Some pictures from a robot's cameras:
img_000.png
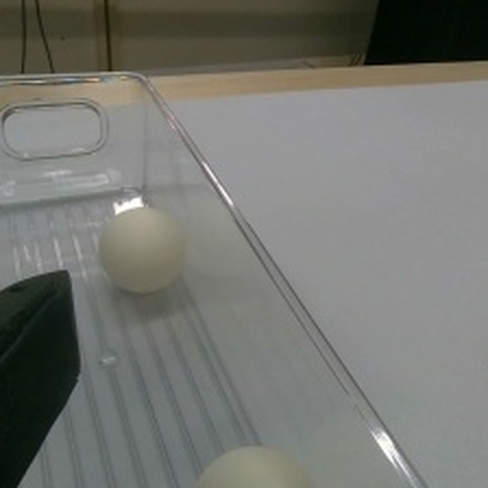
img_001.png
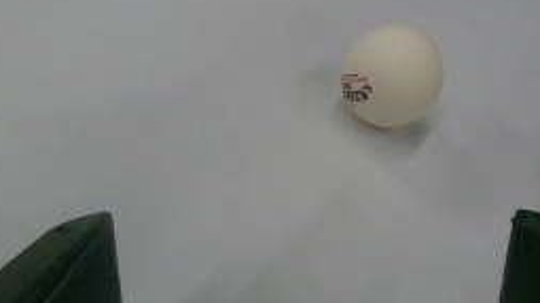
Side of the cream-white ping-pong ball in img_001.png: right.
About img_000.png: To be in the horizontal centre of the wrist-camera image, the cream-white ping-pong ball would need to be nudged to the right.
